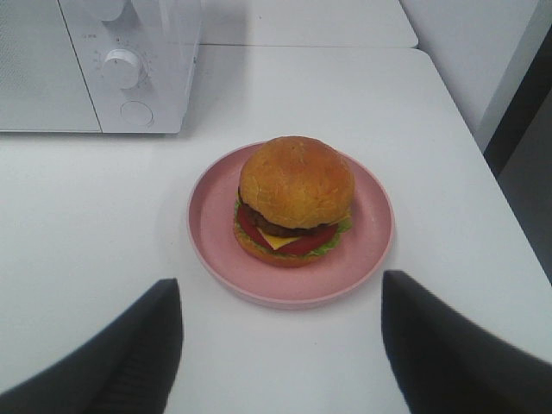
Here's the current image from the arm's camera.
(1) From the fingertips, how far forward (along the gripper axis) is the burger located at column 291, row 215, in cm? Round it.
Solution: 23 centimeters
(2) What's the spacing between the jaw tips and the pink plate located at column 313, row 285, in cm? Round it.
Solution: 29 centimeters
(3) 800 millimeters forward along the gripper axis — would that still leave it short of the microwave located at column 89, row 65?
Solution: no
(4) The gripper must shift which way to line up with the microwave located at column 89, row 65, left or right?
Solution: left
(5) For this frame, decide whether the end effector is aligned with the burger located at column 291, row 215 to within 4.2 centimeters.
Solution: no
